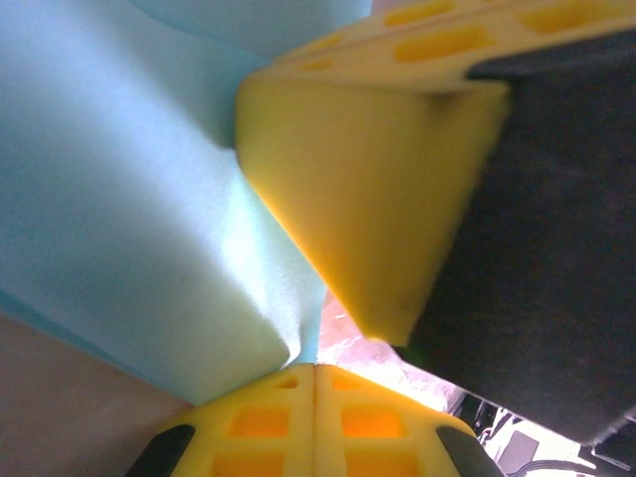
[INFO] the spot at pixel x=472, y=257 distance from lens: 3.7 cm
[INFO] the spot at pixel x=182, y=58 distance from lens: 5.2 cm
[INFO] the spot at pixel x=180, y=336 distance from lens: 6.6 cm
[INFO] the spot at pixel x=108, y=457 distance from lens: 6.2 cm
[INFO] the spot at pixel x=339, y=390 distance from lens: 7.8 cm
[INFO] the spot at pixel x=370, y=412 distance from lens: 7.2 cm
